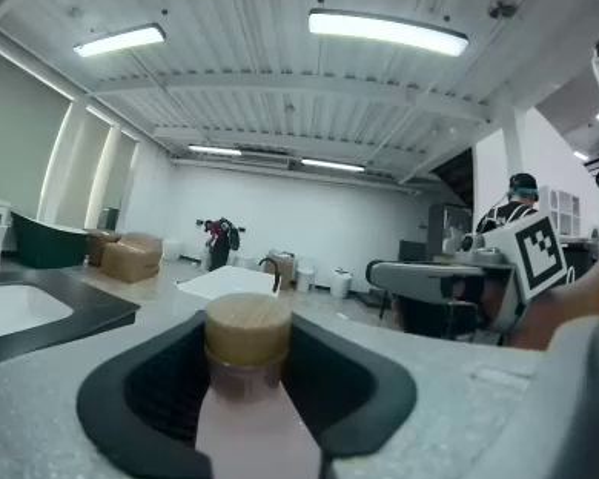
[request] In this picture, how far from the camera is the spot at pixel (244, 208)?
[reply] 5.50 metres.
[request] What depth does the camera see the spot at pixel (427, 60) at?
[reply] 1.83 metres.
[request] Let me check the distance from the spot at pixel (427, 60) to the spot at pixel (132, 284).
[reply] 4.49 metres.
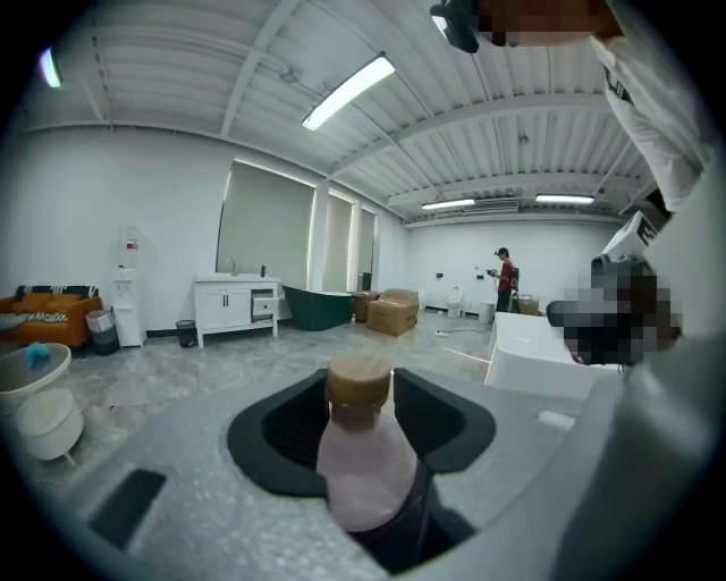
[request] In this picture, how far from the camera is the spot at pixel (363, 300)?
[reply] 3.14 metres.
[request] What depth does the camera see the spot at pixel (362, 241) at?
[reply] 4.22 metres.
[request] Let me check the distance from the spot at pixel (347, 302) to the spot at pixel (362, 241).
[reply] 1.87 metres.
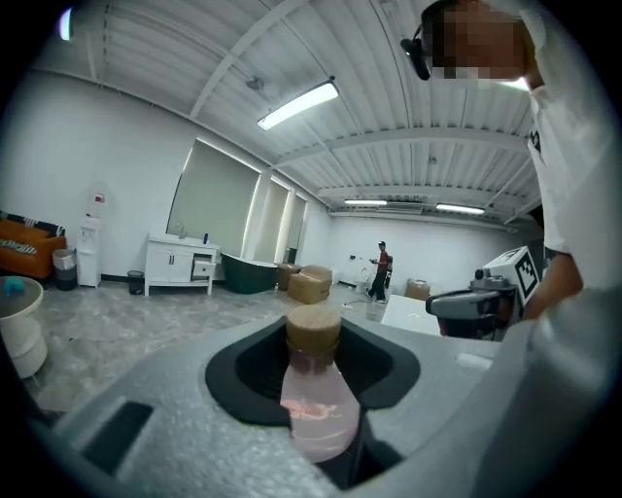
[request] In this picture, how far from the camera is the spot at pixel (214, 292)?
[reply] 2.19 metres.
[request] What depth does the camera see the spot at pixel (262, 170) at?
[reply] 3.13 metres.
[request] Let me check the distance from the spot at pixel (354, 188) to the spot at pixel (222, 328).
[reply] 4.04 metres.
